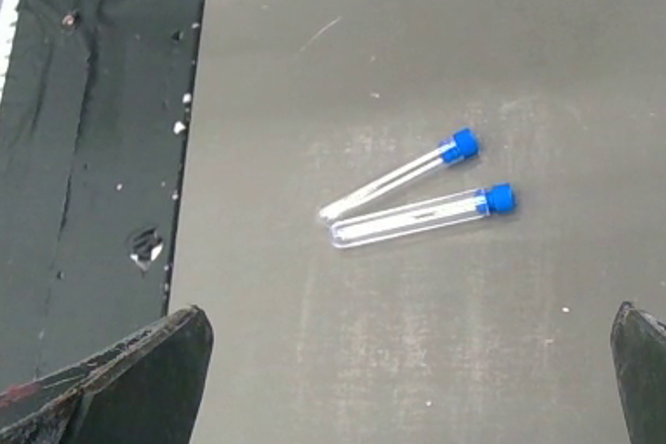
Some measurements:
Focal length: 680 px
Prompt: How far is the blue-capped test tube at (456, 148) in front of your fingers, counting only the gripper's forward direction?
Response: 0.159 m

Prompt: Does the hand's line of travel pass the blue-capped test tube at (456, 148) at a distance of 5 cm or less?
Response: No

